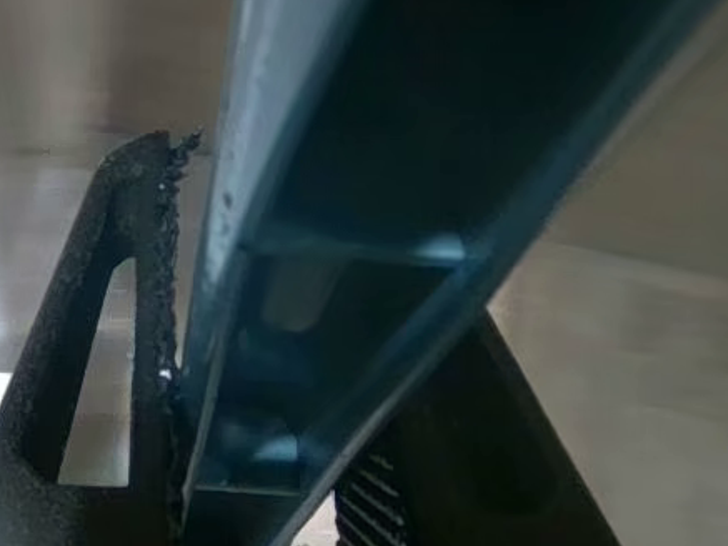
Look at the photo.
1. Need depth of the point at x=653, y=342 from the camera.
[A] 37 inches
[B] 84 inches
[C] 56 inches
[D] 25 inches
A
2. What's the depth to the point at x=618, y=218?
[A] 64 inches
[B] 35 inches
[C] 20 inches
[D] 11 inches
B
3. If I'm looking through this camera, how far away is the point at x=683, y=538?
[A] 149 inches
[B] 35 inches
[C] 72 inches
B
